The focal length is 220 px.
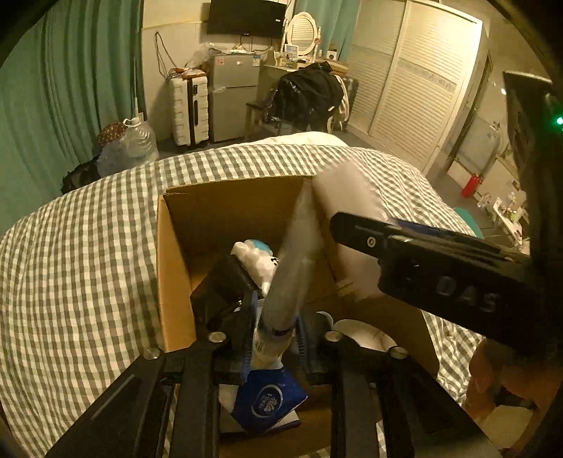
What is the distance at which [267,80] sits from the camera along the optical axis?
5.219 feet

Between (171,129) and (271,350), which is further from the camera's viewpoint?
(171,129)

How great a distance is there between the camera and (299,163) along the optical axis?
40.4 centimetres

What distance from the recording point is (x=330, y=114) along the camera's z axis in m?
1.067

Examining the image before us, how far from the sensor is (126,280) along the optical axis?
8.73 inches

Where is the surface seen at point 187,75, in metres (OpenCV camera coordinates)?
(-0.611, -1.182, 1.127)

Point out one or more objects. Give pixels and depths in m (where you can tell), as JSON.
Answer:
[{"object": "cardboard box", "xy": [229, 225], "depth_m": 0.224}, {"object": "grey-and-white checked bed", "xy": [81, 253]}, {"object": "flat white tube", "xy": [292, 260]}, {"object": "blue packet", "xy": [269, 402], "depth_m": 0.110}]

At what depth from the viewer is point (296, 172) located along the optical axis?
386 mm

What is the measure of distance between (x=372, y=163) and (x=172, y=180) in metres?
0.436

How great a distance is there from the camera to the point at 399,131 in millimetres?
1801

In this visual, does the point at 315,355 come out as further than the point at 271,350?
No

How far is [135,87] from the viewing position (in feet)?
4.057

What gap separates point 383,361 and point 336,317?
0.173m

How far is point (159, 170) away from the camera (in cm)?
31.9

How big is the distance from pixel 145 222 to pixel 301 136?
0.554m

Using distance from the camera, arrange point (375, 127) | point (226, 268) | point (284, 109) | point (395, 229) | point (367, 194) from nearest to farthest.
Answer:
point (395, 229) < point (367, 194) < point (226, 268) < point (284, 109) < point (375, 127)

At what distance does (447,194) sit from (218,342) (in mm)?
2787

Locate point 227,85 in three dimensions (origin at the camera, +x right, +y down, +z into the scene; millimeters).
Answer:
(-357, -1219, 1352)
